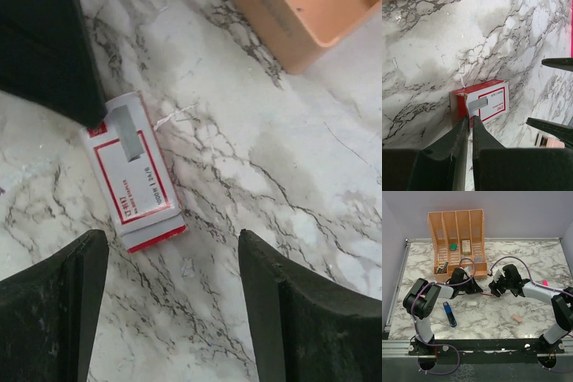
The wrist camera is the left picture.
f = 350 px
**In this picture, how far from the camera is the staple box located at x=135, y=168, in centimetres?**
18.0 centimetres.

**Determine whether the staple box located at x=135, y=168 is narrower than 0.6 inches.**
No.

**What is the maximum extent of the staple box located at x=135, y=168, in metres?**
0.078 metres.

